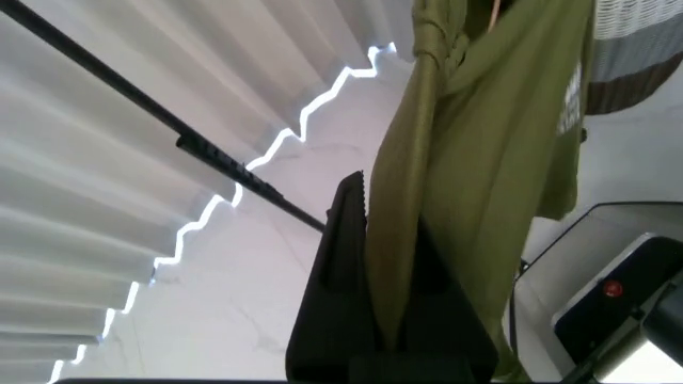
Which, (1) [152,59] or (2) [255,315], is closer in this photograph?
(1) [152,59]

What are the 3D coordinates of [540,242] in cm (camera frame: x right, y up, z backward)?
(55.2, -13.2, -94.4)

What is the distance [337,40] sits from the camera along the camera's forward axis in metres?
1.416

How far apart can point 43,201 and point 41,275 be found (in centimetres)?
31.4

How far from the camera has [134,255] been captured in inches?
58.37

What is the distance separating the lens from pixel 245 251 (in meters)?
1.405

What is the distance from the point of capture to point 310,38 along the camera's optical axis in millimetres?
1353

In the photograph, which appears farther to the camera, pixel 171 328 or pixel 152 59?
pixel 171 328

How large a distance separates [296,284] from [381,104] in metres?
0.786

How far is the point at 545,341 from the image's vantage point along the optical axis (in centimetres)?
65.3

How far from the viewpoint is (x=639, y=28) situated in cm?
73.4

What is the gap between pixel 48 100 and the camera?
1002 millimetres

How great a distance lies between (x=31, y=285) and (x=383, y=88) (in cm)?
153.5

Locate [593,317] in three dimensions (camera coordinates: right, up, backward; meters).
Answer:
(0.470, -0.226, -0.633)

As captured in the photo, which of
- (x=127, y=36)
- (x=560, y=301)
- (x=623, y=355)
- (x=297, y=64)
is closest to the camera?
(x=623, y=355)

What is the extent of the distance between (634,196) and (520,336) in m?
0.536

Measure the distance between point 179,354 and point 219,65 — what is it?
109.5 cm

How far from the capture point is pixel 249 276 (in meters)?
1.344

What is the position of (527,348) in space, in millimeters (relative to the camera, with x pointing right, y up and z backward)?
(366, -298, -667)

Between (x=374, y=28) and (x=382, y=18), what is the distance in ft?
0.181

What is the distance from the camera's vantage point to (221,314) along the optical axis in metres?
1.327

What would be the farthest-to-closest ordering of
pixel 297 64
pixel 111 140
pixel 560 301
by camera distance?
pixel 297 64 > pixel 111 140 > pixel 560 301
